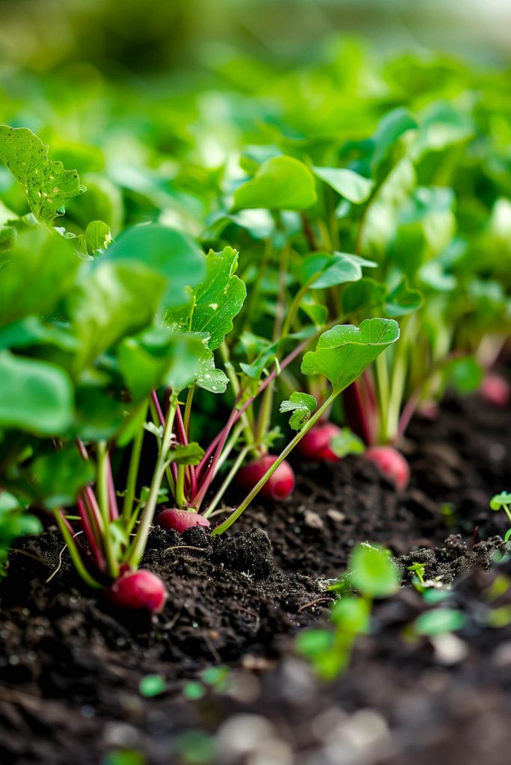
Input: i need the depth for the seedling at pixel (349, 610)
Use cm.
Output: Around 38.6 centimetres
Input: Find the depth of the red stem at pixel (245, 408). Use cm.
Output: Around 53.8 centimetres
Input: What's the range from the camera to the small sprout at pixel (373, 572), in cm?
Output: Around 38.5 centimetres
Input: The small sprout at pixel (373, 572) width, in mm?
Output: Around 20 millimetres
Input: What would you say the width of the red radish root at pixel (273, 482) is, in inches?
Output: Around 1.2 inches
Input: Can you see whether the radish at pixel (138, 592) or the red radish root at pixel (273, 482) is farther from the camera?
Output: The red radish root
